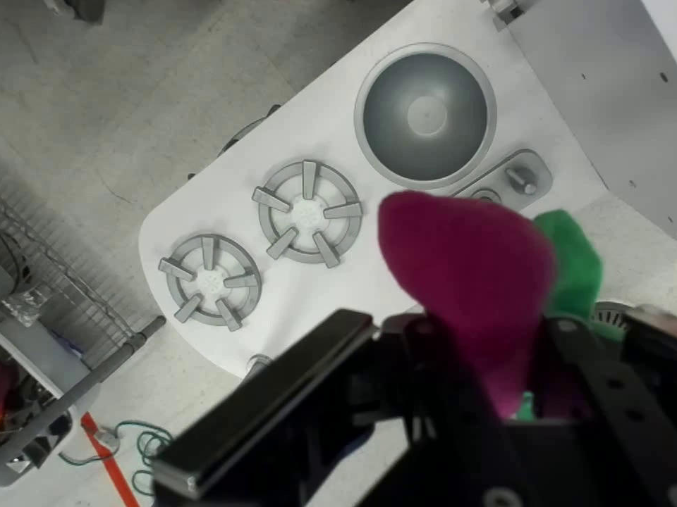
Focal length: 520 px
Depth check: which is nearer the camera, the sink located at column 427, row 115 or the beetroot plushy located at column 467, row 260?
Looks like the beetroot plushy.
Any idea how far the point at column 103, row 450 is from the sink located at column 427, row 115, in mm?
The distance is about 1352mm.
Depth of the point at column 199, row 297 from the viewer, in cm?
It's roughly 71.8cm from the lens.
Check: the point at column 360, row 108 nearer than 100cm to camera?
yep
